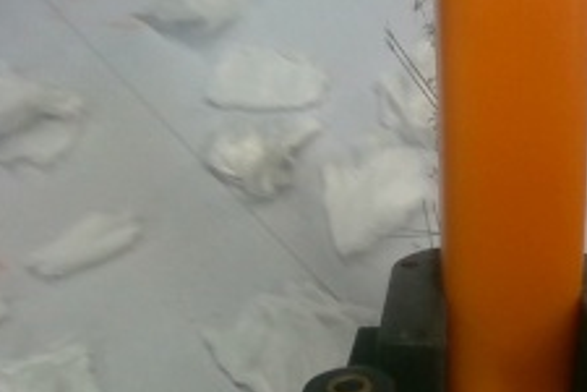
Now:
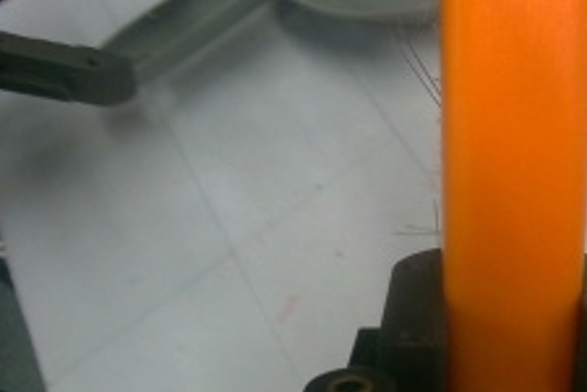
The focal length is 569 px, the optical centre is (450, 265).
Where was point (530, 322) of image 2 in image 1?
moved
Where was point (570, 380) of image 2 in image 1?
on the gripper
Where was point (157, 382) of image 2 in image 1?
out of view
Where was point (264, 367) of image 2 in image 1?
out of view
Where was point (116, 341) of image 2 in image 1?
out of view
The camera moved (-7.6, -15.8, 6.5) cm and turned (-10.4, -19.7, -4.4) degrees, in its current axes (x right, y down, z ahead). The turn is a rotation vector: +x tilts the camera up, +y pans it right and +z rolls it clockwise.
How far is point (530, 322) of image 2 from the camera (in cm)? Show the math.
In image 1: it moved, so can't triangulate
Depth ≈ 8.7 cm
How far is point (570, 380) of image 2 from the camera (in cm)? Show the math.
In image 1: it moves with the camera, so can't triangulate
Depth ≈ 9.1 cm
